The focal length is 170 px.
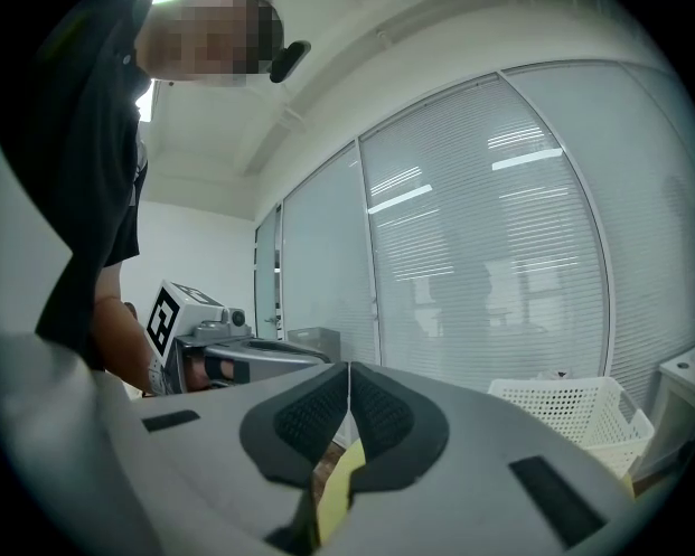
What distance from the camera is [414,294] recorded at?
0.804 m

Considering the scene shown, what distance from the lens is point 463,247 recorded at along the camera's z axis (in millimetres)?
661

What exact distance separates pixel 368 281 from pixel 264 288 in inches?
61.37

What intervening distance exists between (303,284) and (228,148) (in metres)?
2.536

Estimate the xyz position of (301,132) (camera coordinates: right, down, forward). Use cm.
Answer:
(-56.3, -178.0, 165.7)

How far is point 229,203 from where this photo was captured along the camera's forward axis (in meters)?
2.170

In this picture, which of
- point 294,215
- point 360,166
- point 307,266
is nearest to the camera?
point 360,166

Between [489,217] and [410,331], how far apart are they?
25.69 inches

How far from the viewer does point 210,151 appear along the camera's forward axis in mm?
1808

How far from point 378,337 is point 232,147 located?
3162mm

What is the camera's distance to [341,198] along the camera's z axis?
1.158 m

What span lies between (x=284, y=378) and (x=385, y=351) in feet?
2.990

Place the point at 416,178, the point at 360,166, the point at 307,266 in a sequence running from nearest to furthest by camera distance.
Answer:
1. the point at 416,178
2. the point at 360,166
3. the point at 307,266

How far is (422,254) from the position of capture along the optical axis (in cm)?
78.5

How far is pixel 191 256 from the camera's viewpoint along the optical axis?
1753 millimetres

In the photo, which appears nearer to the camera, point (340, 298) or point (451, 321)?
point (451, 321)

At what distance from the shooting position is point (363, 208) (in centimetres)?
101.1

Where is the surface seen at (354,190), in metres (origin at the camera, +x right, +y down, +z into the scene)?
(0.046, -0.599, 1.084)

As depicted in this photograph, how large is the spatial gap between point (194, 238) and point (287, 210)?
142.2cm

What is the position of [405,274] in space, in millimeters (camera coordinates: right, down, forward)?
(298, -17, 840)

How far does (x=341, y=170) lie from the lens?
3.870 ft

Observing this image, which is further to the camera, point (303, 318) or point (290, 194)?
point (290, 194)

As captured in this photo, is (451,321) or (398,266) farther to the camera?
(398,266)
